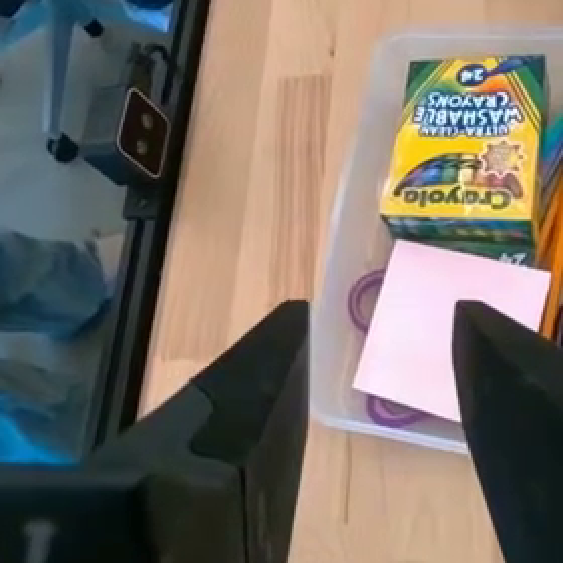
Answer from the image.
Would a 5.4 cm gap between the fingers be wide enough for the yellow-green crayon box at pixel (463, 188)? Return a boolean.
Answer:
false
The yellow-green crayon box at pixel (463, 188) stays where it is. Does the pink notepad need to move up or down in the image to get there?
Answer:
up
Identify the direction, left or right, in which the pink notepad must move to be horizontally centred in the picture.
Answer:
left
